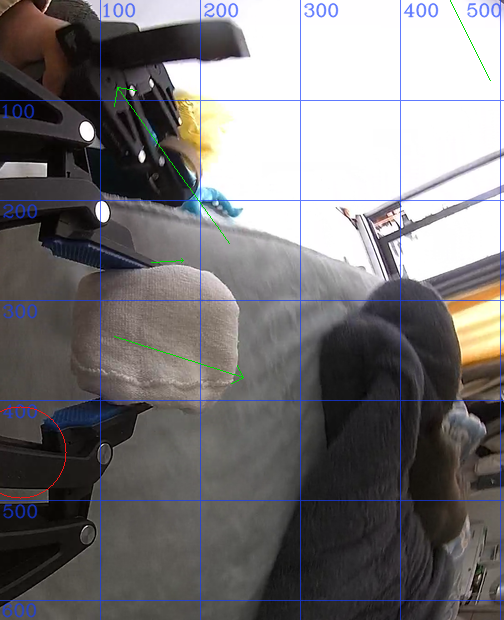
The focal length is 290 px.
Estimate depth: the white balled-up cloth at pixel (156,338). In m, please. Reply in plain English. I'd say 0.095 meters.
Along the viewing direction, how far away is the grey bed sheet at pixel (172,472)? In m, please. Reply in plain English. Looks like 0.172 meters.
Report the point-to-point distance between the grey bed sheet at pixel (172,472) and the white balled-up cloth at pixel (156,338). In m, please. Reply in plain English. 0.132 meters
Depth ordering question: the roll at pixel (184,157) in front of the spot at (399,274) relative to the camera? Yes
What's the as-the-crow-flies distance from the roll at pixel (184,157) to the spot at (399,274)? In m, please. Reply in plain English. It comes to 2.331 meters.
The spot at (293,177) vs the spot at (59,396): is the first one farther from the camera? Yes
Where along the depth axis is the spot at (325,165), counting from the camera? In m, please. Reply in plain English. Estimated at 1.515 meters.
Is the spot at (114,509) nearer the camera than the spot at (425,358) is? Yes
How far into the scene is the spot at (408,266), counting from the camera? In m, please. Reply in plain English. Depth: 2.107 meters.
